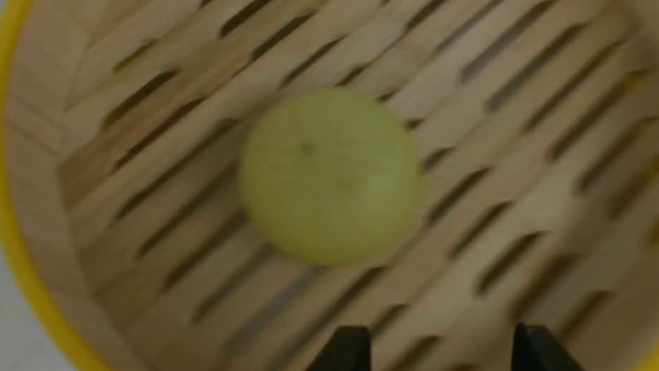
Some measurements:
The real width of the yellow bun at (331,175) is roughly 5.9 centimeters.
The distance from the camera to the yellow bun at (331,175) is 19.5 centimeters.
